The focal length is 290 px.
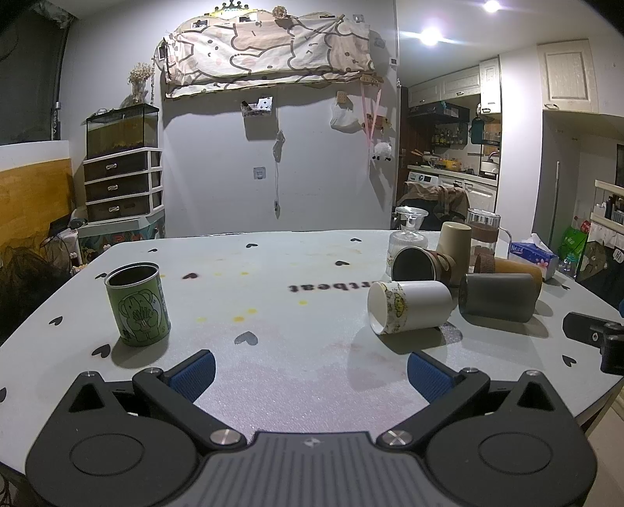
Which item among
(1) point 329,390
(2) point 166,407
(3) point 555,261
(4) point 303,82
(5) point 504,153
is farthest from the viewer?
(5) point 504,153

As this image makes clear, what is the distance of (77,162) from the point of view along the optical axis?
3.339 ft

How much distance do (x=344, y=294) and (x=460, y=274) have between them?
212 mm

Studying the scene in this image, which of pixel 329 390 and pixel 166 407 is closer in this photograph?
pixel 166 407

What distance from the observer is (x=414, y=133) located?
3.076 meters

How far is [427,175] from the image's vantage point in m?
2.785

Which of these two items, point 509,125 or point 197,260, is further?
point 509,125

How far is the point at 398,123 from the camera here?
122.4 cm

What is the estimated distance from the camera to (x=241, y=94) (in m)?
1.063

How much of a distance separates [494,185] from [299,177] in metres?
1.584

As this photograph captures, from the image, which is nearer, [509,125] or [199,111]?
[199,111]

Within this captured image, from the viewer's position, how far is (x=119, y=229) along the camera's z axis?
0.956m

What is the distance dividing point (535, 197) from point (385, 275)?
1689mm

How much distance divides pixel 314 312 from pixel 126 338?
0.824 feet

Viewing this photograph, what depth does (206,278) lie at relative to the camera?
49.3 centimetres

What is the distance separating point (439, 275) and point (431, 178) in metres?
2.778

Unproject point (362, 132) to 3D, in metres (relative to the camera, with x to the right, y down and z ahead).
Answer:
(0.237, -0.707, 1.212)

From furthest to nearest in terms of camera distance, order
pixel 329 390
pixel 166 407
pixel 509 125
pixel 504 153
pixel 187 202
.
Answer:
pixel 504 153
pixel 509 125
pixel 187 202
pixel 329 390
pixel 166 407

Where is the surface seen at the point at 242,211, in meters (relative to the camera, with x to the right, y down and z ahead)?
(-0.321, -0.340, 1.301)

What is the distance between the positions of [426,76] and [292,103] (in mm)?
2231

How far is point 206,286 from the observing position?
1.518 ft

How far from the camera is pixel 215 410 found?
23.2 cm

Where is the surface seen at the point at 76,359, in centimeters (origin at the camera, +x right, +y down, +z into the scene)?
(-29.0, 9.3, 26.4)
